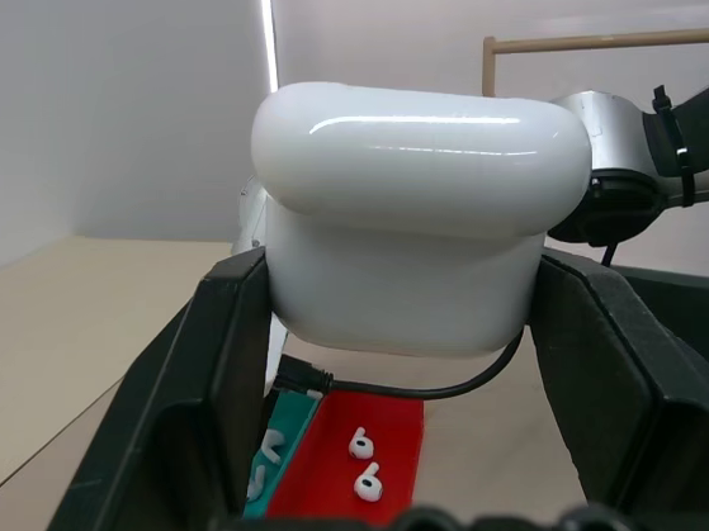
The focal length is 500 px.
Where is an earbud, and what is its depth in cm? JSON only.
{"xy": [367, 486], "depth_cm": 30.9}
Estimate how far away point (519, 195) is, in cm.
7.2
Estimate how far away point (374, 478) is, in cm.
30.8
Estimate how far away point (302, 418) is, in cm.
36.7
